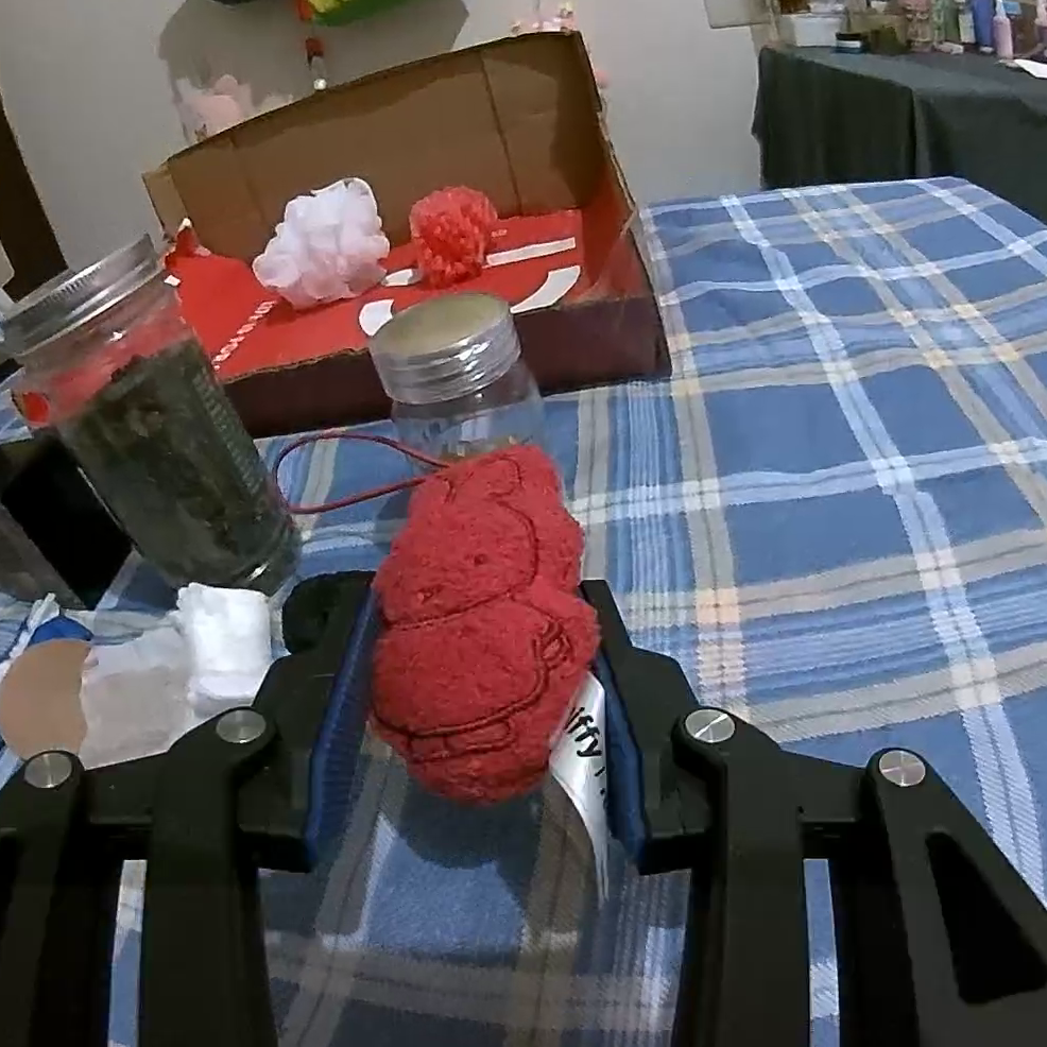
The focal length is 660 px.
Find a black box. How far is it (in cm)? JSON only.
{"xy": [35, 521], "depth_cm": 21.8}
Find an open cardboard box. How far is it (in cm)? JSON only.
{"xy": [528, 137], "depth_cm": 44.6}
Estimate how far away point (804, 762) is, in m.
0.07
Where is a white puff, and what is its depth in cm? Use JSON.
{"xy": [322, 251], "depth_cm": 40.3}
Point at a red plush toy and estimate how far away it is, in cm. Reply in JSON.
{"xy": [481, 617], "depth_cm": 9.9}
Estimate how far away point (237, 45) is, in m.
1.22
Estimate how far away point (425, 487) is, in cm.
12.9
